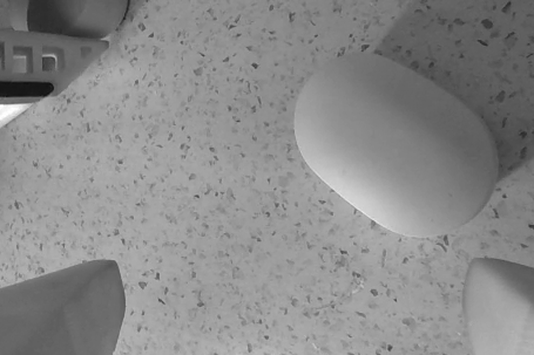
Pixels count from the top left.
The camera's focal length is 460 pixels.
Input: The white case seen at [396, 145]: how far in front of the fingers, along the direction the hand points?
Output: 3.8 centimeters.
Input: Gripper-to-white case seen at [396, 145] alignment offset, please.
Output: 2.8 centimeters right and 1.0 centimeters up.
